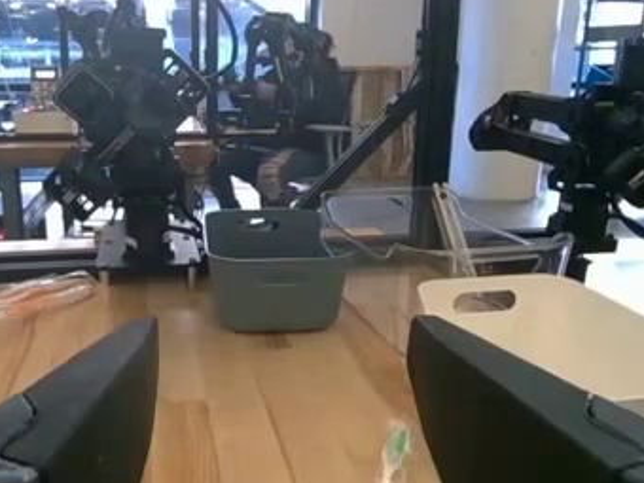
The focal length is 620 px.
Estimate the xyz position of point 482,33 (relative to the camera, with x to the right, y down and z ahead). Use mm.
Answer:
(1062, -1410, 4274)

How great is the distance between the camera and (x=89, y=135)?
571 mm

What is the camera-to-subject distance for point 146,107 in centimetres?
56.6

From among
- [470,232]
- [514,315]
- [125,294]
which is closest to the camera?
[514,315]

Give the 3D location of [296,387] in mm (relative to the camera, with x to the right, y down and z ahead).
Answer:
(-23, 120, 510)

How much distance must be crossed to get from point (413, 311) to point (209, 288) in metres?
0.233

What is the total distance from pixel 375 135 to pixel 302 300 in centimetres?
27.6

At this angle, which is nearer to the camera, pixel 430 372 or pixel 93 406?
pixel 93 406

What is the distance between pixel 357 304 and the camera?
0.694 meters

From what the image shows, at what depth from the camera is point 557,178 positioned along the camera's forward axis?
913mm

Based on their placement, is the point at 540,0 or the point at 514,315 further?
the point at 540,0

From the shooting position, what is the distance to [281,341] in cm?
59.2

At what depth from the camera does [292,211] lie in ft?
2.502

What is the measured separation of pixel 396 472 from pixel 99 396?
37.5 cm

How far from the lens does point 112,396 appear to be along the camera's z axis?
7.3 cm

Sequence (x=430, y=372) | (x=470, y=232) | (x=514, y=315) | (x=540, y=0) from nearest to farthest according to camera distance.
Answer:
(x=430, y=372) < (x=514, y=315) < (x=470, y=232) < (x=540, y=0)

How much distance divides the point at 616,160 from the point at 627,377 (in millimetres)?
460

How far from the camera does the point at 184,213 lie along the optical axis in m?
0.763

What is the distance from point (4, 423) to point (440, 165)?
776 millimetres

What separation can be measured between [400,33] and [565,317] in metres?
4.313

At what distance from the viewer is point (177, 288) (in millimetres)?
710

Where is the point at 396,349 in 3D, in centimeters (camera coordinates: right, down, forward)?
(6.7, 10.0, 58.8)

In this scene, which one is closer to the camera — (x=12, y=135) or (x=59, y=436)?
(x=59, y=436)
